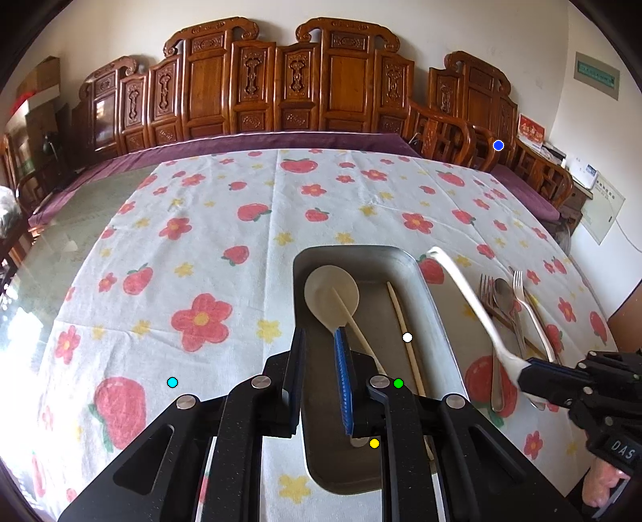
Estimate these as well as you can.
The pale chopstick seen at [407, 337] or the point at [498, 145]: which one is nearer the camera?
the pale chopstick seen at [407, 337]
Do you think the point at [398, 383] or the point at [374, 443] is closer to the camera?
the point at [398, 383]
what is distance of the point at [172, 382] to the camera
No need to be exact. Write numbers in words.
seven inches
